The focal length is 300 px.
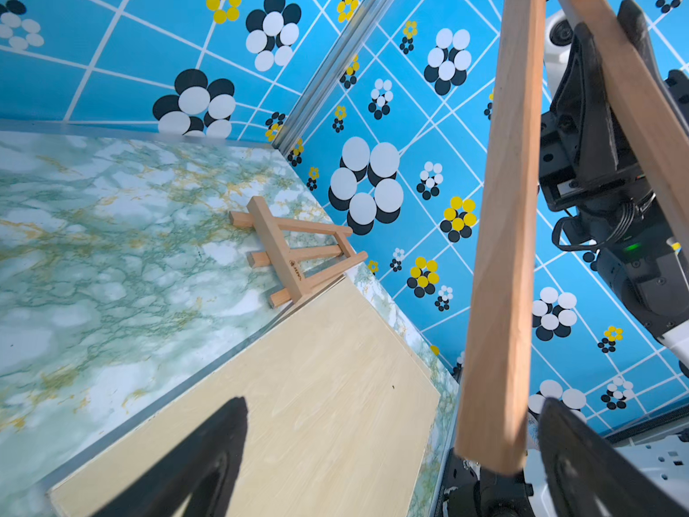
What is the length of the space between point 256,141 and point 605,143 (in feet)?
2.46

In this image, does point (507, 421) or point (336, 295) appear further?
point (336, 295)

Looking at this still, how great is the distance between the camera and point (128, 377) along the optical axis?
0.34 metres

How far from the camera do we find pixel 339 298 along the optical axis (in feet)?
1.97

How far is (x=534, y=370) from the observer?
658 mm

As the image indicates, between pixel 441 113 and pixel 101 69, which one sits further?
pixel 441 113

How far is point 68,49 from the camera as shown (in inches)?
16.22

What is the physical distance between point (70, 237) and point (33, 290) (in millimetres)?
69

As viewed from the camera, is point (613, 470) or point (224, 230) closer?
point (613, 470)

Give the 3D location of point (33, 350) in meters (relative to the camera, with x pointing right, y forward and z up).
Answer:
(-0.271, 0.311, -0.075)

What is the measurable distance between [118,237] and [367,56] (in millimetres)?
599

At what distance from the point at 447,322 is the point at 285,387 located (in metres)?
0.46

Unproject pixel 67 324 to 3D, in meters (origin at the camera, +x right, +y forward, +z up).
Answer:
(-0.265, 0.336, -0.059)

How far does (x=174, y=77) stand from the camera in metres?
0.52

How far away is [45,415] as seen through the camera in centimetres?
29.2

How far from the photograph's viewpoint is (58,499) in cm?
27.0

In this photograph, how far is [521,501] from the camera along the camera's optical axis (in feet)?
1.21

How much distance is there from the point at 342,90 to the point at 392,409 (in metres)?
0.68

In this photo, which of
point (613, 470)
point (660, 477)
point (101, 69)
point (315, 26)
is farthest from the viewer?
point (315, 26)

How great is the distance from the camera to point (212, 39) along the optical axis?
1.660 ft

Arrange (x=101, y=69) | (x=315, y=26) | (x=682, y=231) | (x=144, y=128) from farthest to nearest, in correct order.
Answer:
(x=315, y=26)
(x=144, y=128)
(x=101, y=69)
(x=682, y=231)

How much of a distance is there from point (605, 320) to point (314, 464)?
2.043 feet

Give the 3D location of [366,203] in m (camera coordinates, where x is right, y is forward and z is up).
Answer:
(0.064, 0.771, 0.137)
